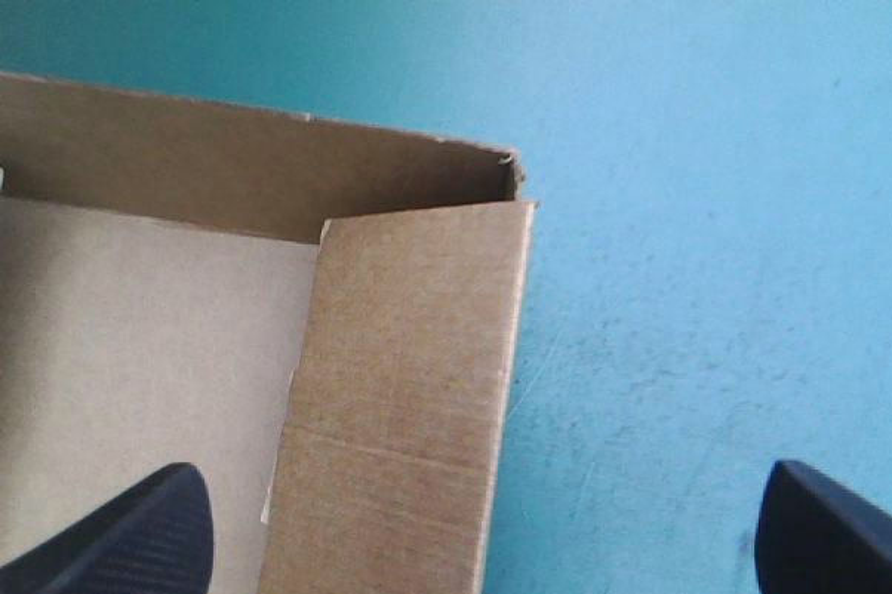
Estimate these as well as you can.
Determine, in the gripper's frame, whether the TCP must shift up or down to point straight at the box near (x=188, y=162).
up
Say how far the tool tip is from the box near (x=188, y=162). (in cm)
roughly 20.8 centimeters
